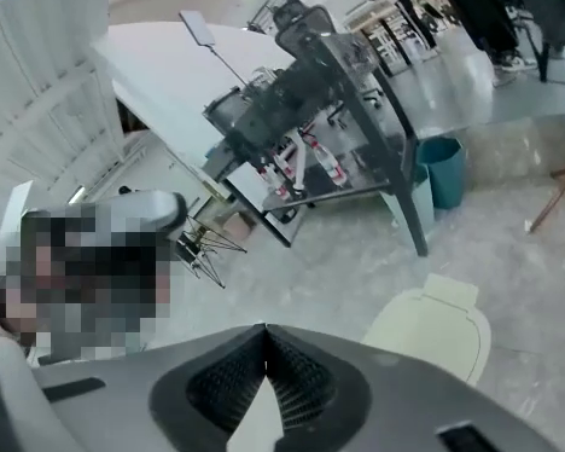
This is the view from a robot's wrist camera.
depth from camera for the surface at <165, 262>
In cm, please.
About 13 cm.

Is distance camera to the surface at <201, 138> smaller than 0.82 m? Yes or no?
No

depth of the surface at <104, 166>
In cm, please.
The surface at <104, 166> sits about 296 cm away.

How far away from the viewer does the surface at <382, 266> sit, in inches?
Estimated at 33 in.

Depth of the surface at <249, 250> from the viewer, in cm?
It's about 190 cm away.

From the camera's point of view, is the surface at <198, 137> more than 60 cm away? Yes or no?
Yes

